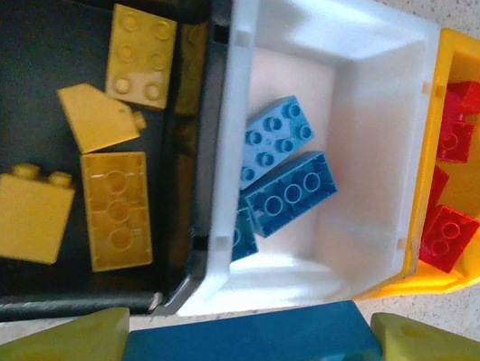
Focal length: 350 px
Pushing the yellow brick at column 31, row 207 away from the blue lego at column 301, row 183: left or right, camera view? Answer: left
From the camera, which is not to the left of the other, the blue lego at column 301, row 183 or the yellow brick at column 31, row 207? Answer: the blue lego
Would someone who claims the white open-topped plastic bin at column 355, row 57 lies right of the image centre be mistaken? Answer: no
